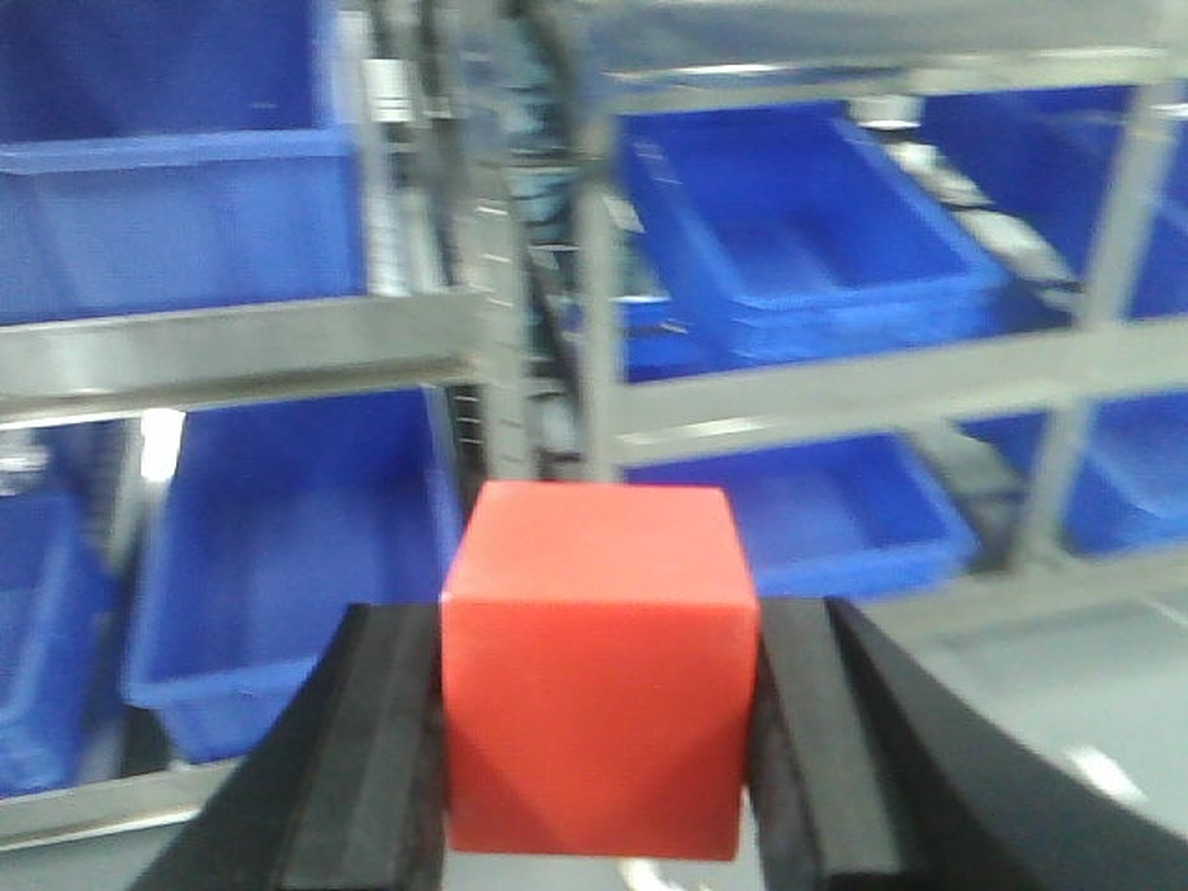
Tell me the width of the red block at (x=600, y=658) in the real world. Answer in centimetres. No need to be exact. It measures about 3 cm.
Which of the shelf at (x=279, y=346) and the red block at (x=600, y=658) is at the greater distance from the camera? The shelf is the more distant one.
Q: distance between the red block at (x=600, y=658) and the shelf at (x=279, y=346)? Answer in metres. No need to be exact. Best guess: 0.75 m.
